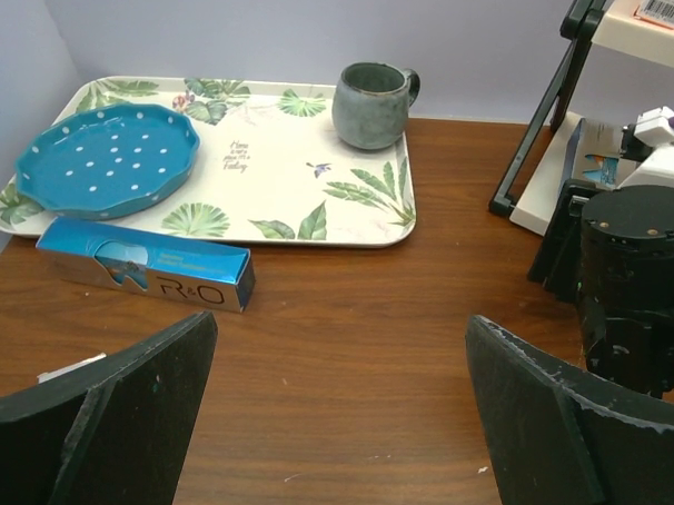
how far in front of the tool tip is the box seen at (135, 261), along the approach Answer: Around 168 mm forward.
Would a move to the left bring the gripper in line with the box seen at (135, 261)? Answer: yep
